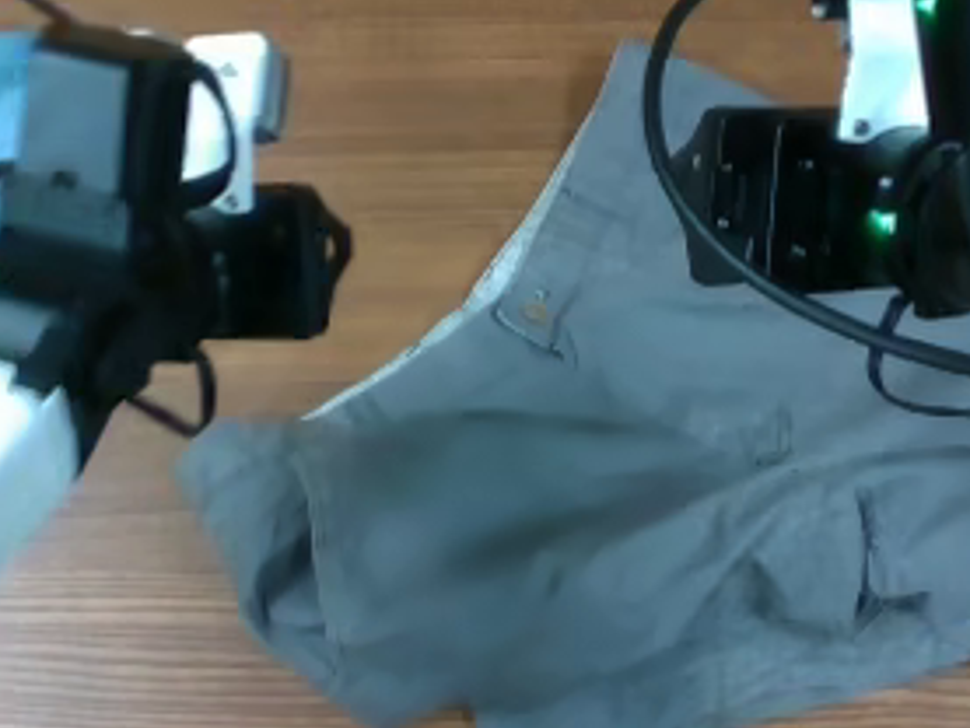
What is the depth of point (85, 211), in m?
0.573
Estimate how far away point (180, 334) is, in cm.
64.9
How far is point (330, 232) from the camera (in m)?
0.752
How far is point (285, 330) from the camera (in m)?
0.691
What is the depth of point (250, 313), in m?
0.692
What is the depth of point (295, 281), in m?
0.683
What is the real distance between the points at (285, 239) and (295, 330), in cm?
3.9
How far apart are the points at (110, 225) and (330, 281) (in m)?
0.183
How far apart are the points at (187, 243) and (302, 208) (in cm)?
5.7
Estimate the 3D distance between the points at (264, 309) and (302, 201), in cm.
5.2
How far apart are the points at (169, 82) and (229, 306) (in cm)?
11.3
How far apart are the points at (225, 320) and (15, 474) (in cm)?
18.3
